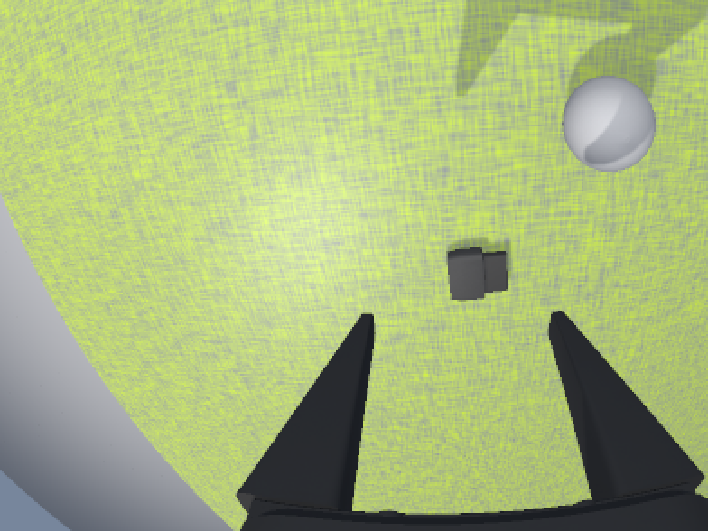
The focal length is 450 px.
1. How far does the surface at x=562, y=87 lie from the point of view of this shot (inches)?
It's 6.5 in away.
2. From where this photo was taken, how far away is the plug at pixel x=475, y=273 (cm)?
The depth is 21.6 cm.
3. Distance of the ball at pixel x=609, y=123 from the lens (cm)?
The ball at pixel x=609, y=123 sits about 13.6 cm away.
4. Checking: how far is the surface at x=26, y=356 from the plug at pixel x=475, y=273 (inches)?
That's roughly 86.0 in.
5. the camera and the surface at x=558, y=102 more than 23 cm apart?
no
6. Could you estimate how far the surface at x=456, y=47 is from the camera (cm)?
16.4 cm from the camera.
